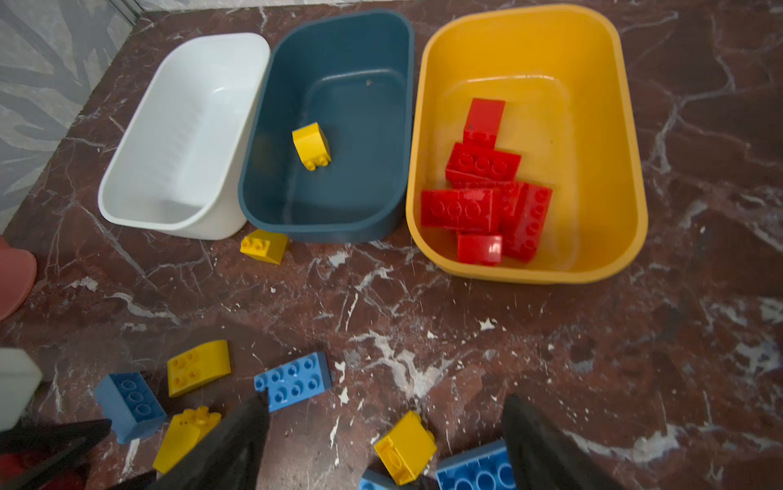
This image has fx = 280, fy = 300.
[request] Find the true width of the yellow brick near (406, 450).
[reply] ~4 centimeters.
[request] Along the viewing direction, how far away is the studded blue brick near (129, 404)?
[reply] ~26 centimeters.
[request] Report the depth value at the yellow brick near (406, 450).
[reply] ~21 centimeters.
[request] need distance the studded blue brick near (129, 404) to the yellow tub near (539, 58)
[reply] ~52 centimeters.
